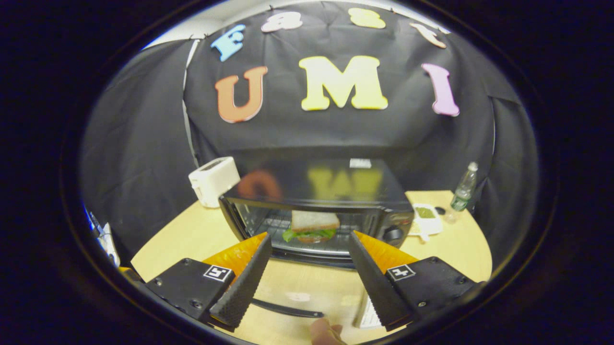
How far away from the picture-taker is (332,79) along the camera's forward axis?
0.518 m

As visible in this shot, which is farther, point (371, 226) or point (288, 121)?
point (288, 121)

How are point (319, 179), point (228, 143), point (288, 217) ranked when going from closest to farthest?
point (319, 179), point (288, 217), point (228, 143)

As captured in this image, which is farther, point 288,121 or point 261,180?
point 288,121

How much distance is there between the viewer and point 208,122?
25.58 inches

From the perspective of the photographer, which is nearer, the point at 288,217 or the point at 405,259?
the point at 405,259

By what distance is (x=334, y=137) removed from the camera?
61.6 centimetres

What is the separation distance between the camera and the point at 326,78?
0.521 meters

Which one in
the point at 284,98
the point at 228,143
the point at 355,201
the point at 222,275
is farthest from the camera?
the point at 228,143

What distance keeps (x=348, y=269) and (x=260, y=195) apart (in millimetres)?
254

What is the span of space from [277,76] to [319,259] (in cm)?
74.7

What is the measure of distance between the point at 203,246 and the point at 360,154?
702 millimetres

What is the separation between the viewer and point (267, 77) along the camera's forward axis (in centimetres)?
53.8

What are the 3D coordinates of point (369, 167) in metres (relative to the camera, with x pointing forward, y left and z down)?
(0.352, -0.148, -0.021)

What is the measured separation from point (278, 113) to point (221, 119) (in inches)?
12.06

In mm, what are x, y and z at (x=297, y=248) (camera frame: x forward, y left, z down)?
(310, 23, 184)

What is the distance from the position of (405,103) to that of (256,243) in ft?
2.311

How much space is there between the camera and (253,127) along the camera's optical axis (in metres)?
0.639

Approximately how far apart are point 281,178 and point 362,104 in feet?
1.569

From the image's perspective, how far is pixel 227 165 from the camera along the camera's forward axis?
0.595 meters

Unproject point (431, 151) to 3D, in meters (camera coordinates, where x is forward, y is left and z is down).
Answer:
(0.533, -0.563, -0.124)

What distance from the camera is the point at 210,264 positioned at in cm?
7.5

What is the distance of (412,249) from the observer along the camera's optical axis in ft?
0.932
